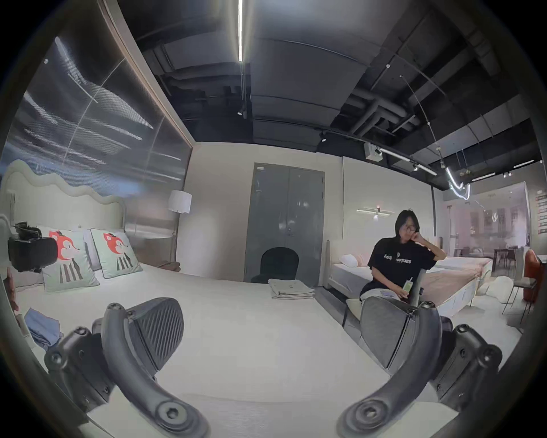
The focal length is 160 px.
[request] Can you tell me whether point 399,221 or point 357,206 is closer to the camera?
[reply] point 399,221
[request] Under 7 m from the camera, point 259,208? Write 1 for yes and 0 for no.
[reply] 1
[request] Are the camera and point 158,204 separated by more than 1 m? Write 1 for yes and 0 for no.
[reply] 1
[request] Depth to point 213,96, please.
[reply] 2.68 m
